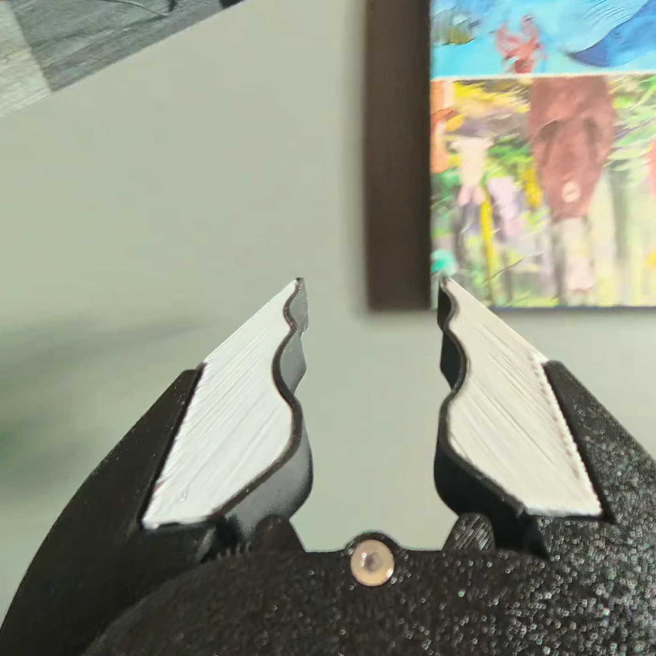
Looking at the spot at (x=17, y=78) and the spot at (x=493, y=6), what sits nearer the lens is the spot at (x=493, y=6).
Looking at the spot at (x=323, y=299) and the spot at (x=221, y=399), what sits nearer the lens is the spot at (x=221, y=399).
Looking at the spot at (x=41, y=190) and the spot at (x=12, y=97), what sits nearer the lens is the spot at (x=41, y=190).
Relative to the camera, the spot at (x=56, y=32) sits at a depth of 108.6 cm.
